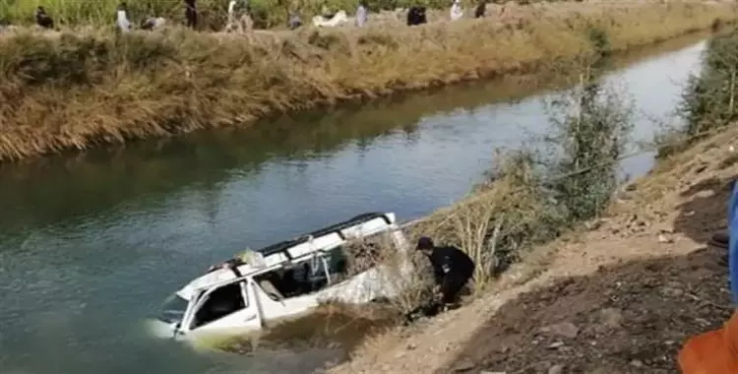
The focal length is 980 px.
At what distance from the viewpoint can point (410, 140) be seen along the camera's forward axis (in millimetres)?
26250

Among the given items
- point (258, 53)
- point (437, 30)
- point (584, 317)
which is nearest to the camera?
point (584, 317)

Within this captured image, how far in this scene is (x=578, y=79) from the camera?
50.4 feet

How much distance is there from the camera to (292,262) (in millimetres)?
13867

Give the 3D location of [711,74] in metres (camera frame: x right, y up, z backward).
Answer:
(6.93, 2.28, -19.88)

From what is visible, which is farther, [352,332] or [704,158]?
[704,158]

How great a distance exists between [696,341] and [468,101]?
95.0 feet

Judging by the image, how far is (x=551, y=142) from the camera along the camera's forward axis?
1555 cm

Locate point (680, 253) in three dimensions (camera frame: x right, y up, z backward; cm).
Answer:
(306, -65, -965)

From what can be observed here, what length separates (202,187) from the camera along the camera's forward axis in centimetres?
2144

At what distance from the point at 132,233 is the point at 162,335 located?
4.90 metres

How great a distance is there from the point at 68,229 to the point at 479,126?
12.9 meters

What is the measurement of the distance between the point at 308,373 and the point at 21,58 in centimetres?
1646

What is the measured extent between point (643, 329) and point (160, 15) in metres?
28.7

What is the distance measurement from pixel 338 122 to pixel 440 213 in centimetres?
1526

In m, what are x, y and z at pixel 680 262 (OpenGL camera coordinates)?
(2.88, -0.70, -9.09)

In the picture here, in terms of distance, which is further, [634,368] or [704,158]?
[704,158]

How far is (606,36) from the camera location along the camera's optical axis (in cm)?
4044

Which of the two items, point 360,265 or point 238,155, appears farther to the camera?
point 238,155

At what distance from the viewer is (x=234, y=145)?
26.3 m

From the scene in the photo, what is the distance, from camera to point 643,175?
1844 cm

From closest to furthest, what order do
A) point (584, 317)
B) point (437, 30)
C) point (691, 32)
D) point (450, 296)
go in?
point (584, 317) → point (450, 296) → point (437, 30) → point (691, 32)

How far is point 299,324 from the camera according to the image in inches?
542
